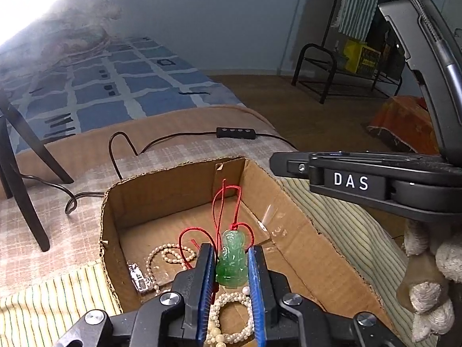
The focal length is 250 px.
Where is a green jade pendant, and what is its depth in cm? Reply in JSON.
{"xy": [232, 271], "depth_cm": 11.9}
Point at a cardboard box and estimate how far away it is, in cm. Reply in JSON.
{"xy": [148, 210], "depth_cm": 25.4}
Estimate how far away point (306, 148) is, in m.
1.117
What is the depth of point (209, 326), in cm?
18.3
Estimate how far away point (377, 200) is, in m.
0.086
